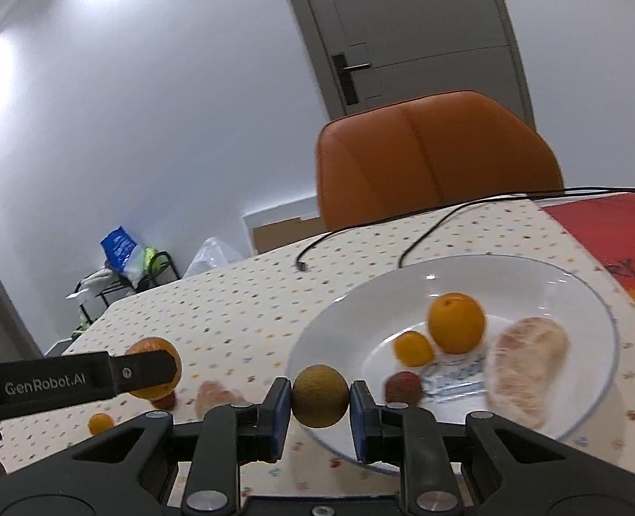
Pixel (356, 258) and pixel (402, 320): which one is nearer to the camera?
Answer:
Pixel (402, 320)
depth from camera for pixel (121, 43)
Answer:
158.7 centimetres
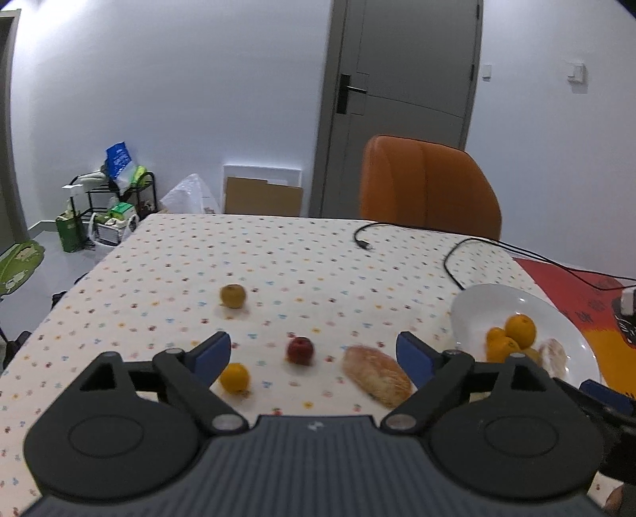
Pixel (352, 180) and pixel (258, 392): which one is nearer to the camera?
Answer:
Pixel (258, 392)
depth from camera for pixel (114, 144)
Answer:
149.2 centimetres
